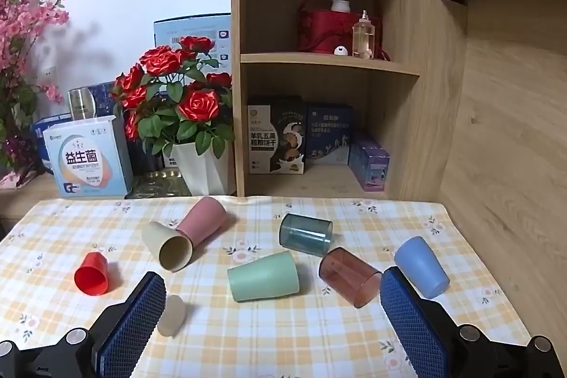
how far away is the green cup at (x=268, y=277) from the camera in this shot
Answer in a sentence.
The scene depth at the green cup at (x=268, y=277) is 43.1 cm.
How much jaw opening does the green cup at (x=268, y=277) require? Answer in a sentence.
The width across the green cup at (x=268, y=277) works out to 6.4 cm.
how long is the thing, the green cup at (x=268, y=277)
Answer in a sentence.
Physically, the green cup at (x=268, y=277) is about 10.3 cm in length.
Estimate the real-world distance between the green cup at (x=268, y=277) and the red cup at (x=92, y=279). Answer in a sentence.
The distance separating the green cup at (x=268, y=277) and the red cup at (x=92, y=279) is roughly 32.7 cm.
In this picture, how far from the camera is the rose pot at (x=207, y=175)? Answer in a sentence.
From the viewpoint of this photo, the rose pot at (x=207, y=175) is 69.3 cm away.
